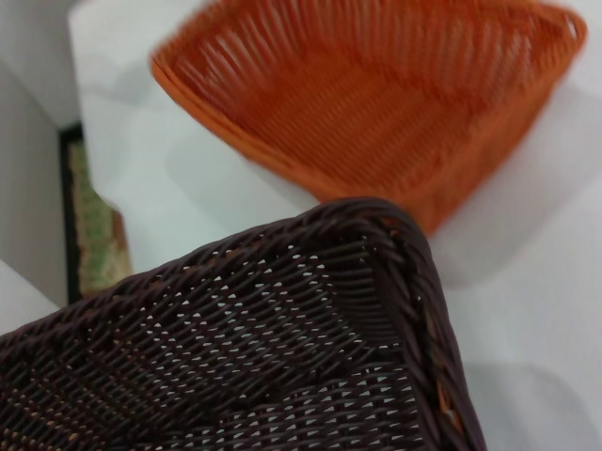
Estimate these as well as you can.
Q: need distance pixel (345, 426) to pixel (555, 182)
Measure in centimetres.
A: 22.6 centimetres
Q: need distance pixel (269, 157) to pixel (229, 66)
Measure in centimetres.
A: 17.9 centimetres
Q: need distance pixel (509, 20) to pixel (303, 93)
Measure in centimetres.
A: 19.1 centimetres
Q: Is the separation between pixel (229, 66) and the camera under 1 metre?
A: yes
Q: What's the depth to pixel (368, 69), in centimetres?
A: 51.3 centimetres
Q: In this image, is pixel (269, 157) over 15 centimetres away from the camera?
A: yes
